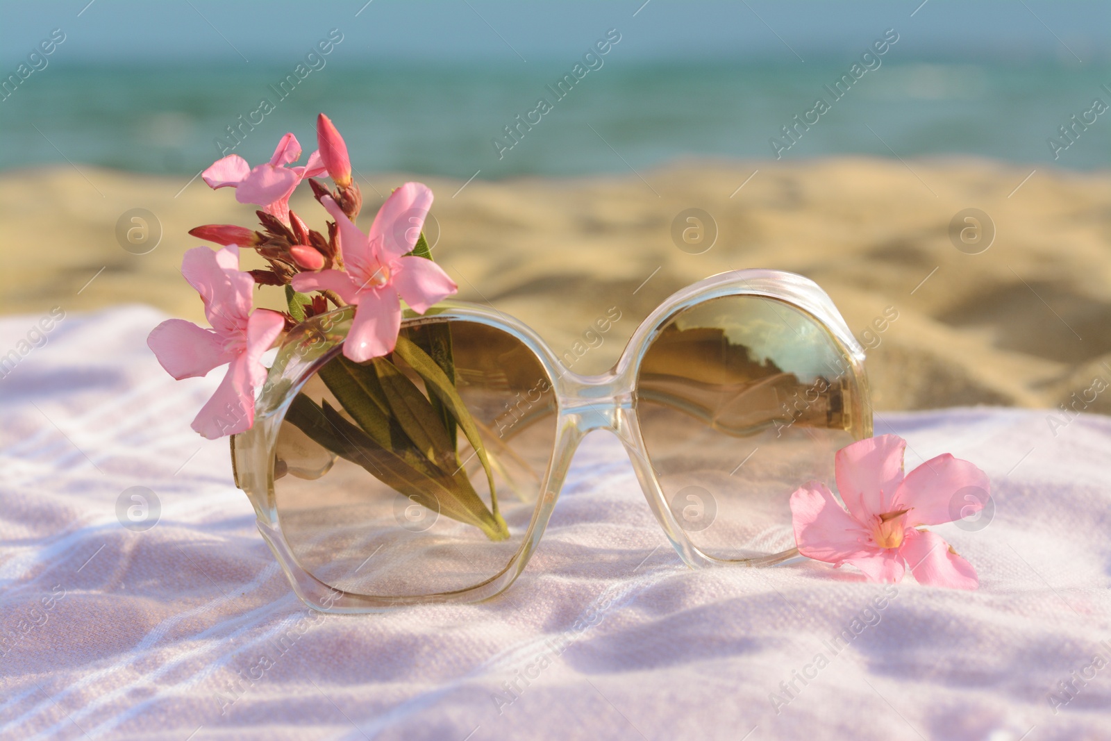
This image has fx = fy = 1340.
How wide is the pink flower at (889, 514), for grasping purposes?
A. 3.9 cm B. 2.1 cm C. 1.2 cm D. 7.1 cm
A.
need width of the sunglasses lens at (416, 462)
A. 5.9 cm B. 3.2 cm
A.
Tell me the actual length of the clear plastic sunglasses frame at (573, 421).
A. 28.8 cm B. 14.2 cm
B.
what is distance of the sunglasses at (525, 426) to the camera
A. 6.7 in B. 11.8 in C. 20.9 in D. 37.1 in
B.
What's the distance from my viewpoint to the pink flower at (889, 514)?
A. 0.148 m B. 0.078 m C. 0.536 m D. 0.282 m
D.
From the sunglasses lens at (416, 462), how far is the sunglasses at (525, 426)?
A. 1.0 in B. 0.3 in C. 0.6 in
A.
